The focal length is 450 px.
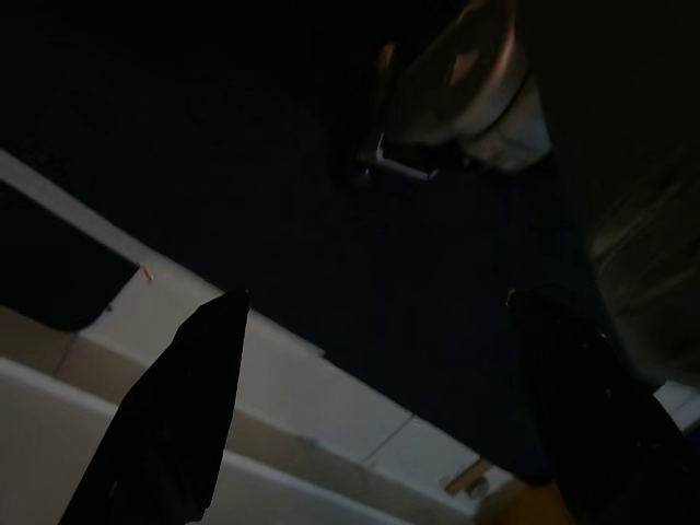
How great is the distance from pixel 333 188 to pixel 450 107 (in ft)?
0.979

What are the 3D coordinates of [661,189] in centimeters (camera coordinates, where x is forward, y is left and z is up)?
(13.1, -9.2, 2.1)

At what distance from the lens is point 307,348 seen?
656 millimetres

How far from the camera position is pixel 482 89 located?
0.242m

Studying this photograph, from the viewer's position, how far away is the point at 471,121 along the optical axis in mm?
262

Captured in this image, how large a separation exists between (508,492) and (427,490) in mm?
158

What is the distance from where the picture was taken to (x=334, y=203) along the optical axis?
1.862ft

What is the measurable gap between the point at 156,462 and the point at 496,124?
250mm

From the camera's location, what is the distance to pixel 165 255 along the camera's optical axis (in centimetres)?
54.5

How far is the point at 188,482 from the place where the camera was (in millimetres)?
74

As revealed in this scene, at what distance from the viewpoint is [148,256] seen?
558 millimetres

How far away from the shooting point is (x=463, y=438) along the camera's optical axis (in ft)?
2.543

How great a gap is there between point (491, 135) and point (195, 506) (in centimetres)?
25.6

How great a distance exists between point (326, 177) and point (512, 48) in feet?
1.152

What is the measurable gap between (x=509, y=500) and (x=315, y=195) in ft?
2.277

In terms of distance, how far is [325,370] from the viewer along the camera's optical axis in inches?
26.92

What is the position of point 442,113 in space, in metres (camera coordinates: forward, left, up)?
(0.283, -0.057, 0.095)

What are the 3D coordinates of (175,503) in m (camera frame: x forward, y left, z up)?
(0.070, 0.028, -0.038)
